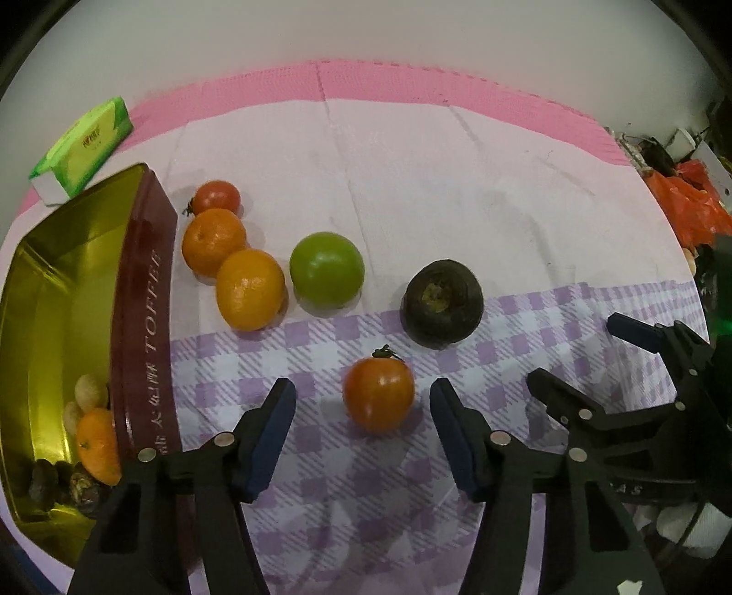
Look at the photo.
Between the spot at (493, 152) and the spot at (576, 429), the more distant from the lens is the spot at (493, 152).
In camera coordinates, the spot at (143, 364) has a depth of 10cm.
Going straight from the spot at (404, 486) to the spot at (411, 82) covers 42cm.
